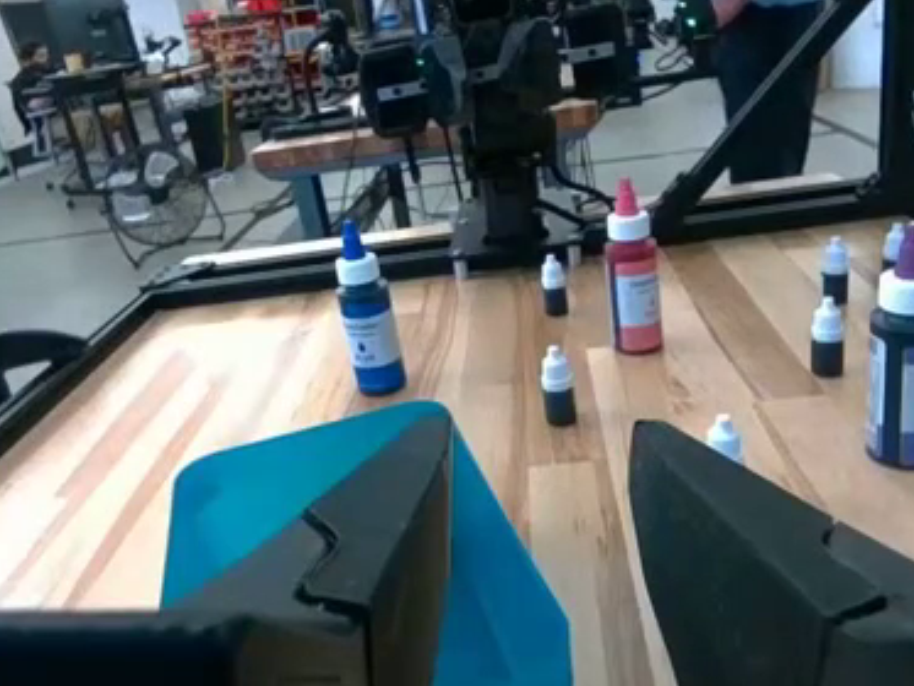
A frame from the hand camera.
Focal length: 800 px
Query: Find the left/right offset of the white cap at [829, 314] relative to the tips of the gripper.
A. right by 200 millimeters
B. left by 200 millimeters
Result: A.
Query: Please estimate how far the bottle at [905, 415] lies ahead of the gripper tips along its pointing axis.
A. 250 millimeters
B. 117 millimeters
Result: A.
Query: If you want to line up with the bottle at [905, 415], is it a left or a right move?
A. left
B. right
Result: B.
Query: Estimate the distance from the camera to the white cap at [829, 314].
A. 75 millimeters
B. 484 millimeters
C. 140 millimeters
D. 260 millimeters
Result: B.
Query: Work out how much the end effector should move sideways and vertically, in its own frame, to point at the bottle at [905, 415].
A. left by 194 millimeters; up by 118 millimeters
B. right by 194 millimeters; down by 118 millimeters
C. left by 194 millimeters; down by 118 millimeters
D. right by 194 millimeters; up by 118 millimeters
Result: B.
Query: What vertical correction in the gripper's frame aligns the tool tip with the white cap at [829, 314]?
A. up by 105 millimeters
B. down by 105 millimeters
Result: B.
